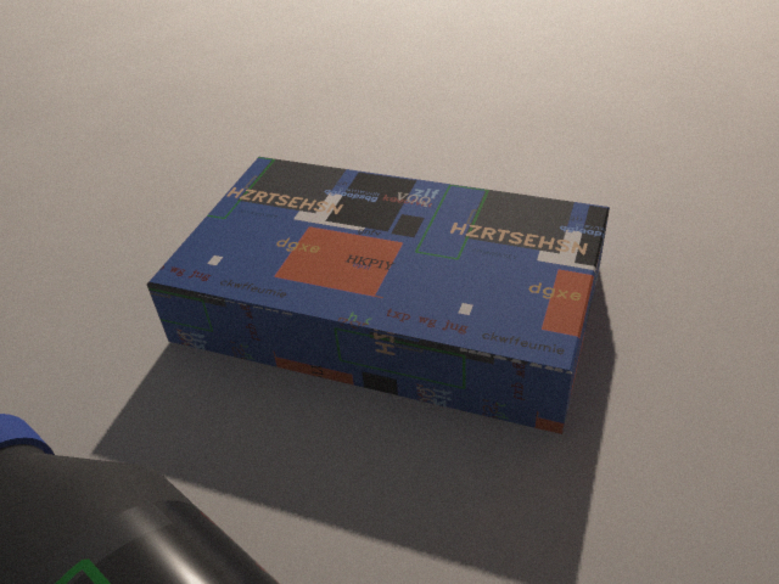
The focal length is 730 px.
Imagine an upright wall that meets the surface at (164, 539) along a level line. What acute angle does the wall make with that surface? 58°
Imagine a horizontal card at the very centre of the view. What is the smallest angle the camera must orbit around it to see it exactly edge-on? 42°
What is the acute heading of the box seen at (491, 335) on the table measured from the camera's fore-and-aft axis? 67°
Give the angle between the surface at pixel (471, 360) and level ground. 90°
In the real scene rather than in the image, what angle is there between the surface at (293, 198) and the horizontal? 0°
